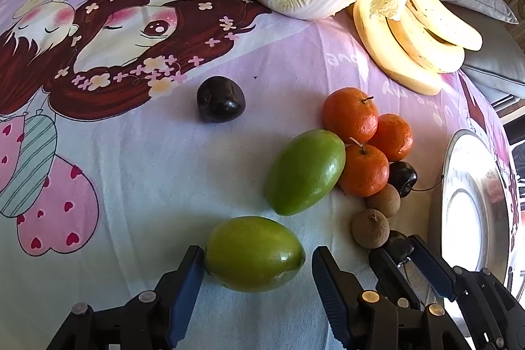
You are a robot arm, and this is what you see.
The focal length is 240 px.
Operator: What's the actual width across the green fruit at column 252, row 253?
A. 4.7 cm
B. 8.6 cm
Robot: A.
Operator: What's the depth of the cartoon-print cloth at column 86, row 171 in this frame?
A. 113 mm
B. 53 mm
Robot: A.
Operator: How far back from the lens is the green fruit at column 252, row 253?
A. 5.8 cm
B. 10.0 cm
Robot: B.
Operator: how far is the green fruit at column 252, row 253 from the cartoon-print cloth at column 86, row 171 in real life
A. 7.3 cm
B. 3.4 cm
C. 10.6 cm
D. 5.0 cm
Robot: C.
